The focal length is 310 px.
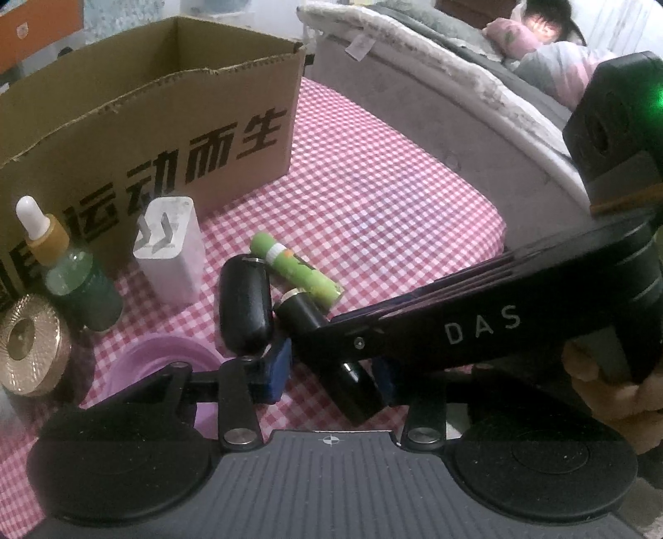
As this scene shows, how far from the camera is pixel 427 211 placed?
9.77 inches

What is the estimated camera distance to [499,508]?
3.7 cm

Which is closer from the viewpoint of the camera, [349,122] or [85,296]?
[85,296]

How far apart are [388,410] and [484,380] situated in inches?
3.11

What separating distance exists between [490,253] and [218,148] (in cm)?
21.7

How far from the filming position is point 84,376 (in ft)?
0.405

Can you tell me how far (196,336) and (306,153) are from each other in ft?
0.605

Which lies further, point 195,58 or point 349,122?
point 349,122

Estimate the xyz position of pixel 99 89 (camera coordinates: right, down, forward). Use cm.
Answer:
(-23.7, -18.6, 20.6)

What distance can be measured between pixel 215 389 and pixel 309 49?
80.2 cm

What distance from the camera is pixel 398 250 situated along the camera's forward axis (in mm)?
216

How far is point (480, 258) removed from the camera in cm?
22.5

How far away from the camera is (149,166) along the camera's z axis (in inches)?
5.39

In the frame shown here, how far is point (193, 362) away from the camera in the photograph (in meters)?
0.143

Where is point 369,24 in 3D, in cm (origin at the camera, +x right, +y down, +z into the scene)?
(7.2, -48.6, 46.3)

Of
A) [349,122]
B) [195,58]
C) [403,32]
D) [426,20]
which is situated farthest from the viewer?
[426,20]

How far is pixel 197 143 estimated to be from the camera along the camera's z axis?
0.497 feet

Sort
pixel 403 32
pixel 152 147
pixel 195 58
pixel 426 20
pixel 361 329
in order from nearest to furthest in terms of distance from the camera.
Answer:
pixel 361 329 → pixel 152 147 → pixel 195 58 → pixel 403 32 → pixel 426 20

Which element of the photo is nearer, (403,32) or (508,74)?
(403,32)

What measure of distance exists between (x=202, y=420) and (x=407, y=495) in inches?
4.64

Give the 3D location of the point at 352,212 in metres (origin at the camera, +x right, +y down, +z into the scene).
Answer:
(0.015, -0.045, 0.228)

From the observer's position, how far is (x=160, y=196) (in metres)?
0.157

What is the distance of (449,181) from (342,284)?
166mm
